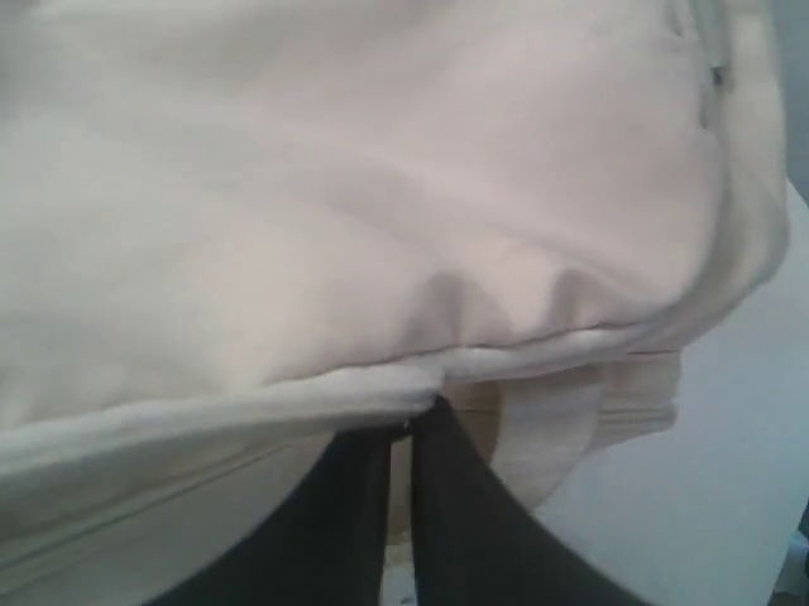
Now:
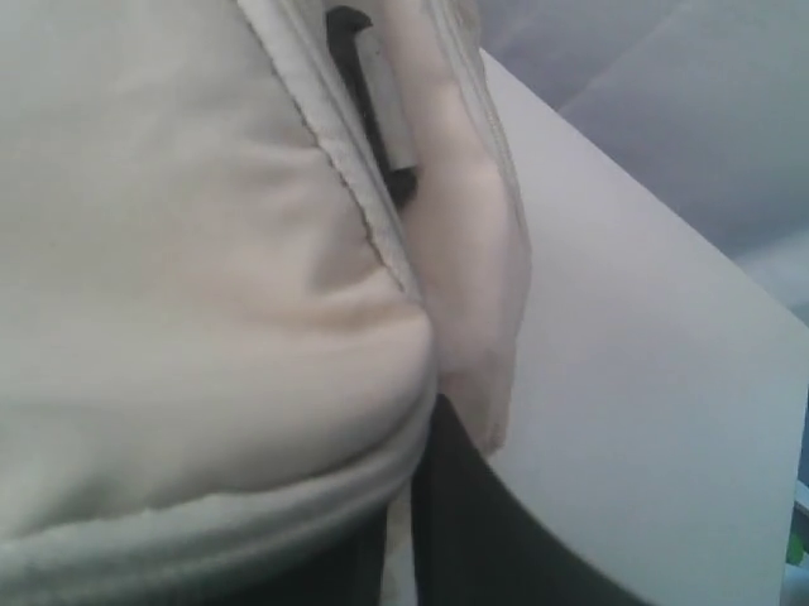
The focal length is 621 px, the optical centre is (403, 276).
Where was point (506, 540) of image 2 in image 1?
on the gripper
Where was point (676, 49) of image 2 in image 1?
out of view
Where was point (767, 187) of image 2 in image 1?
out of view
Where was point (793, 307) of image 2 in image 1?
out of view
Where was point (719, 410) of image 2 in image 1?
[801, 368]
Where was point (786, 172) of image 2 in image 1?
out of view
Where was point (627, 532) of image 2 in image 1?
[709, 444]
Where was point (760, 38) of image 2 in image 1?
out of view
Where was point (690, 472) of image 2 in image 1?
[767, 412]
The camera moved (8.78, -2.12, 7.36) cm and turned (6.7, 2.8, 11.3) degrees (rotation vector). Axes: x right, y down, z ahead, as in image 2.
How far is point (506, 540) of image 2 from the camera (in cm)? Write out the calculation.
Match in image 1: it moves with the camera, so can't triangulate
Depth by eye ≈ 7.2 cm
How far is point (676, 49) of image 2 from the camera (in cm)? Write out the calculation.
Match in image 1: out of view, so can't triangulate
Depth by eye ≈ 43.5 cm
